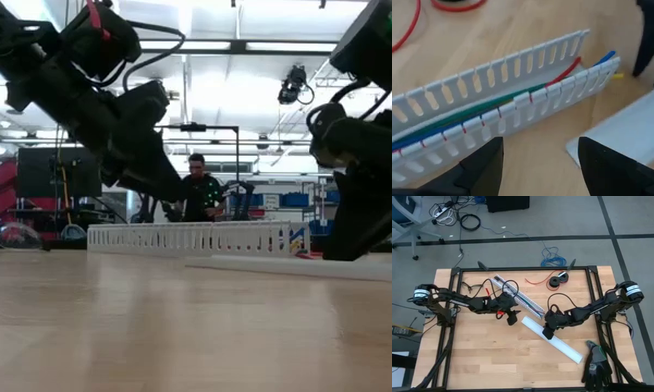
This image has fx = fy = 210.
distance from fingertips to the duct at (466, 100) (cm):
11.4
